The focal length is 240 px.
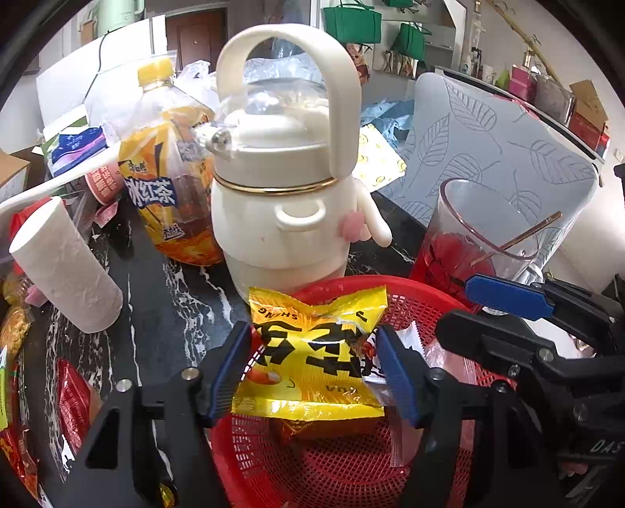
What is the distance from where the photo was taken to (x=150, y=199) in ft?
0.54

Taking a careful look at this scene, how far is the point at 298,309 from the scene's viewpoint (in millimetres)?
113

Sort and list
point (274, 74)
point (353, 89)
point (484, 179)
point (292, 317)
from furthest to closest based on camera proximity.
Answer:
point (274, 74)
point (484, 179)
point (292, 317)
point (353, 89)

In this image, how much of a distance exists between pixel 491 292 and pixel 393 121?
157.9 cm

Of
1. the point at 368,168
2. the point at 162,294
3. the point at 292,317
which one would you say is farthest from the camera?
the point at 368,168

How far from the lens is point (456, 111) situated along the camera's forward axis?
35.8 cm

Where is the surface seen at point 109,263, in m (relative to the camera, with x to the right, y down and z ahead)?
(-0.261, -0.002, 0.230)

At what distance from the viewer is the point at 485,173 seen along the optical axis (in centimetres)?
35.7

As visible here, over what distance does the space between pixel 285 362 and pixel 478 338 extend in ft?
0.27

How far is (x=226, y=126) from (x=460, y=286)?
0.544ft

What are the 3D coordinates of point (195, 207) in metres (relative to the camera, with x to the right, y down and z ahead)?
(-0.093, -0.046, 0.173)

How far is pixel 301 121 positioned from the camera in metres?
0.09

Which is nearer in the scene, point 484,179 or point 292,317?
point 292,317

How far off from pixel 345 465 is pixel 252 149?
7.62 inches

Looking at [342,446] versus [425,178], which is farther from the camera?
[425,178]

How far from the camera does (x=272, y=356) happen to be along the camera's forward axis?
0.10 metres

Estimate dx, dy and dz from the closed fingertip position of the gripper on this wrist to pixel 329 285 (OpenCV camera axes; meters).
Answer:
(0.011, -0.022, 0.018)

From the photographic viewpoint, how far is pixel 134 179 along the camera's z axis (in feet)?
0.49

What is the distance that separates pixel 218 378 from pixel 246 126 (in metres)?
0.10

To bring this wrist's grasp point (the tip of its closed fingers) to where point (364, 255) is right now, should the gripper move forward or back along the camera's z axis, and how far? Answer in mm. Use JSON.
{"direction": "forward", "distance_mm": 119}

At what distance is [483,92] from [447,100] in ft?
0.34

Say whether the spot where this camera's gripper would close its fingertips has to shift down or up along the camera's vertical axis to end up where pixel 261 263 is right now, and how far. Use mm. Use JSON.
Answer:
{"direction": "up", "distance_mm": 35}

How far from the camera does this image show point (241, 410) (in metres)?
0.10

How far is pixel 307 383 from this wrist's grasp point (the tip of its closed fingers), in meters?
0.04

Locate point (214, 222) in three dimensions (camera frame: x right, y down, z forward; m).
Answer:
(-0.060, -0.026, 0.138)

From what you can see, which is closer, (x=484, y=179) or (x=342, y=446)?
(x=342, y=446)

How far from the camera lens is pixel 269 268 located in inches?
5.23
